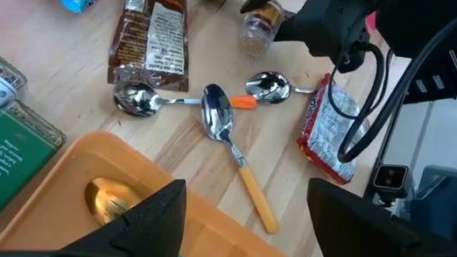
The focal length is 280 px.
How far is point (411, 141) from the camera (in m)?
2.396
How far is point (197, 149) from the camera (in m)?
0.299
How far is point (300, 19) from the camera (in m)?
0.232
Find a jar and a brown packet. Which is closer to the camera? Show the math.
Jar: pixel (264, 18), depth ≈ 30.8 cm
Brown packet: pixel (147, 60), depth ≈ 27.0 cm
Comparison: 27.0 < 30.8
Answer: brown packet
